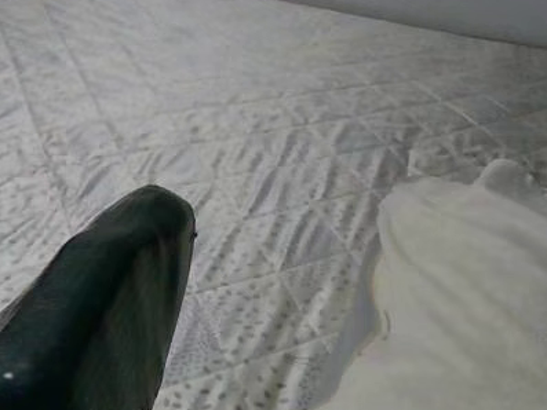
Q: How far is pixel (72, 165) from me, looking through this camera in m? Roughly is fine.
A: roughly 0.77m
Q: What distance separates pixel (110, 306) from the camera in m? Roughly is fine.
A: roughly 0.07m
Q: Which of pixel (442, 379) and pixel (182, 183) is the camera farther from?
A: pixel (182, 183)
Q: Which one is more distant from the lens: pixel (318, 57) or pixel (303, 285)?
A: pixel (318, 57)
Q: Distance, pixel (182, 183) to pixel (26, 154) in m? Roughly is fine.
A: roughly 0.22m
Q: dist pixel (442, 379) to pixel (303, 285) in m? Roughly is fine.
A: roughly 0.27m
